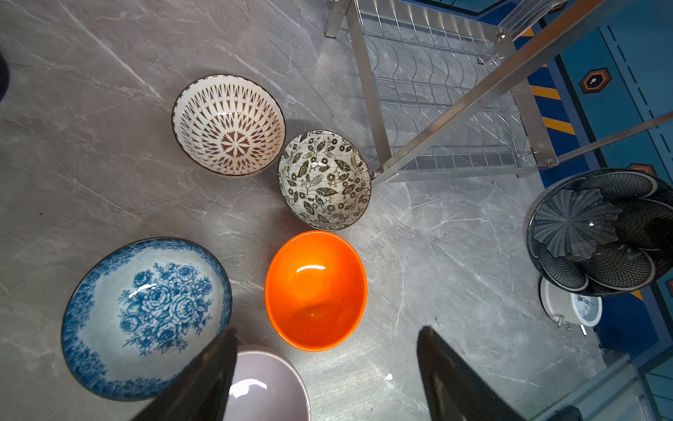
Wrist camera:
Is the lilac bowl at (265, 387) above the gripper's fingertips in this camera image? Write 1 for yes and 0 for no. 0.
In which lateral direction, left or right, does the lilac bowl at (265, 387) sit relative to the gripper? Left.
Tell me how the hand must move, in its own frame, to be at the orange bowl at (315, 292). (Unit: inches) 0.7 inches to the left, 4.9 inches down, 5.8 inches forward.
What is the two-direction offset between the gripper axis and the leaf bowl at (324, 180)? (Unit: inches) 0.3 inches to the left, 1.1 inches down.
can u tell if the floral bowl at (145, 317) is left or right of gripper Left.
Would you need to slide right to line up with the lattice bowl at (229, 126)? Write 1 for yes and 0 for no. 0
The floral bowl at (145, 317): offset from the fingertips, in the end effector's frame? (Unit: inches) 7.0 inches to the left, 4.1 inches down, 3.8 inches forward.
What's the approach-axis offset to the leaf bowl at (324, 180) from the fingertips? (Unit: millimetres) 245 millimetres.
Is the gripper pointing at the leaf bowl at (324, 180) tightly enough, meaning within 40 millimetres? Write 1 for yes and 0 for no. 1
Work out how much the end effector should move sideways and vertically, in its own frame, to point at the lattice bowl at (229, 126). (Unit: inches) 4.9 inches to the left, 1.5 inches up.
